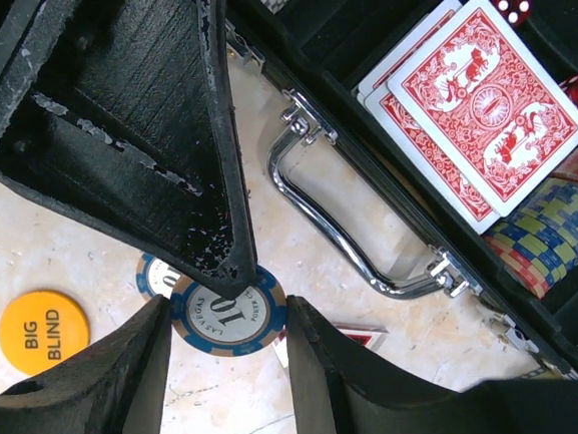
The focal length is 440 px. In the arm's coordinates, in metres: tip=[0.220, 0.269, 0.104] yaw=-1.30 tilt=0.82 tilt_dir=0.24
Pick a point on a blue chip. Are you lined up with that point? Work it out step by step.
Blue chip: at (226, 326)
Where the gripper would land if lowered vertically: (232, 303)
Gap right in the image ≈ -0.001 m
Gap up in the image ≈ -0.008 m
Image right, in the arm's axes = (cos(yaw), sin(yaw)) = (cos(-1.30), sin(-1.30)) = (0.267, -0.964)
Image up, in the arm's axes = (-sin(yaw), cos(yaw)) = (0.964, 0.267)
Move = gap right × image right + gap up × image up = -0.001 × (0.267, -0.964) + (-0.008) × (0.964, 0.267) = (-0.008, -0.001) m
New position = tip + move = (0.220, 0.269) + (-0.008, -0.001) = (0.212, 0.268) m
Length of the move = √((-0.008)² + (-0.001)²) = 0.008 m
Lined up (within 0.02 m)? 0.008 < 0.02, so yes
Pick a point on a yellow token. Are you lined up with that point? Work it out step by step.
Yellow token: at (44, 330)
Where the gripper would land if lowered vertically: (232, 303)
Gap right in the image ≈ -0.100 m
Gap up in the image ≈ -0.031 m
Image right, in the arm's axes = (cos(yaw), sin(yaw)) = (cos(-1.30), sin(-1.30)) = (0.267, -0.964)
Image up, in the arm's axes = (-sin(yaw), cos(yaw)) = (0.964, 0.267)
Move = gap right × image right + gap up × image up = -0.100 × (0.267, -0.964) + (-0.031) × (0.964, 0.267) = (-0.057, 0.088) m
New position = tip + move = (0.220, 0.269) + (-0.057, 0.088) = (0.163, 0.357) m
Length of the move = √((-0.057)² + 0.088²) = 0.105 m
Lined up (within 0.02 m)? 0.105 ≥ 0.02, so no
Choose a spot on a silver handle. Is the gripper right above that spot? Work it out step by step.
Silver handle: at (307, 127)
Where the gripper would land if lowered vertically: (232, 303)
Gap right in the image ≈ 0.036 m
Gap up in the image ≈ 0.072 m
Image right, in the arm's axes = (cos(yaw), sin(yaw)) = (cos(-1.30), sin(-1.30)) = (0.267, -0.964)
Image up, in the arm's axes = (-sin(yaw), cos(yaw)) = (0.964, 0.267)
Move = gap right × image right + gap up × image up = 0.036 × (0.267, -0.964) + 0.072 × (0.964, 0.267) = (0.079, -0.015) m
New position = tip + move = (0.220, 0.269) + (0.079, -0.015) = (0.299, 0.254) m
Length of the move = √(0.079² + (-0.015)²) = 0.080 m
Lined up (within 0.02 m)? 0.080 ≥ 0.02, so no
